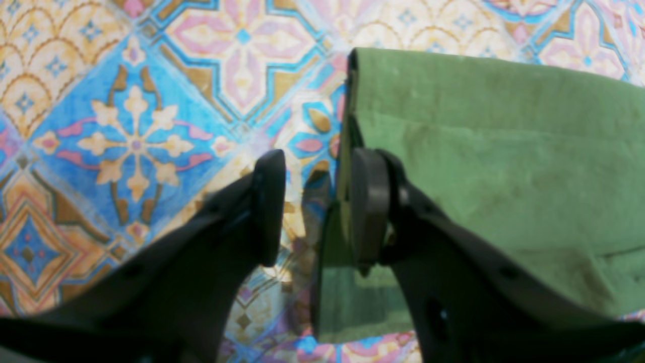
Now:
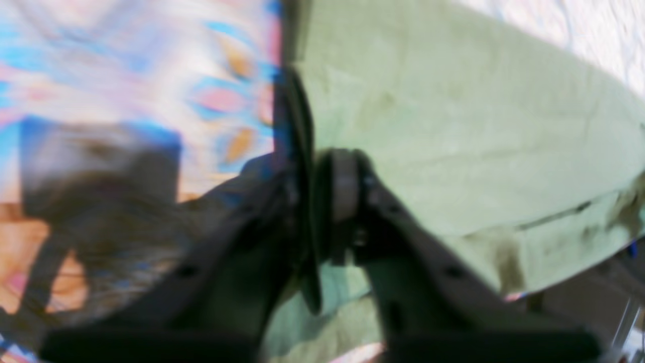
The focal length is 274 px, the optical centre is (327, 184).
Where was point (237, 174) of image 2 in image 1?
[314, 189]
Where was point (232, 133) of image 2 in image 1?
[314, 165]
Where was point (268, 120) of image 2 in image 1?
[335, 155]
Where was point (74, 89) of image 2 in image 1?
[239, 143]
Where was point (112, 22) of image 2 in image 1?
[258, 109]
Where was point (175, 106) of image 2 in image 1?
[284, 150]
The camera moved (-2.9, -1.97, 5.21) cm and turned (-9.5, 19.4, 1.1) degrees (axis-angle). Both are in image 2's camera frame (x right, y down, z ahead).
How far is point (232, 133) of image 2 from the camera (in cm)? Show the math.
In image 1: (314, 165)
Lens distortion: small
Corrected for the turn = (314, 165) rotated by (9.5, -19.4, -1.1) degrees = (213, 116)
Disparity in x = 213 - 232 = -19 px
Pixels from centre = 213 - 327 = -114 px
Depth = (focal length * move right - pixels from centre * move ahead) / disparity = (274 * (-2.9) - (-114) * 5.21) / (-19) = (-794.6 - (-593.94)) / (-19) = -200.66 / (-19) = 10.6 cm
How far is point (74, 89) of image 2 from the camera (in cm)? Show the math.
In image 1: (239, 143)
Lens distortion: small
Corrected for the turn = (239, 143) rotated by (9.5, -19.4, -1.1) degrees = (110, 84)
Disparity in x = 110 - 74 = 36 px
Pixels from centre = 110 - 327 = -217 px
Depth = (focal length * move right - pixels from centre * move ahead) / disparity = (274 * (-2.9) - (-217) * 5.21) / 36 = (-794.6 - (-1130.57)) / 36 = 335.97 / 36 = 9.3 cm
